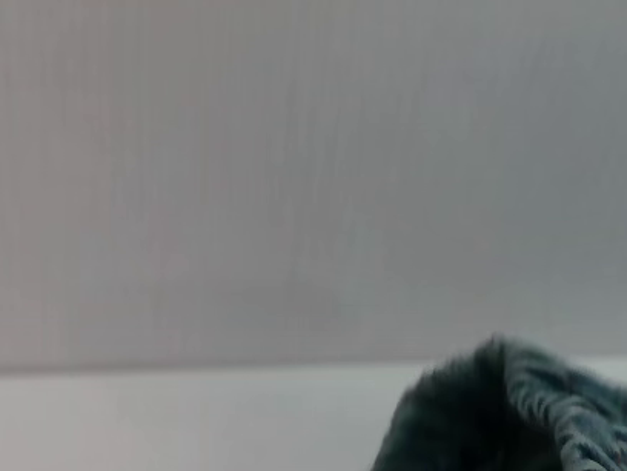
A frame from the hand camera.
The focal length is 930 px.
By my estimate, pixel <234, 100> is 335 mm from the camera.
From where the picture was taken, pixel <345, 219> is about 377 mm away.
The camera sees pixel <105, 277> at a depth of 386 mm.
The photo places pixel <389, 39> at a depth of 324 mm.
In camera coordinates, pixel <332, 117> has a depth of 343 mm.
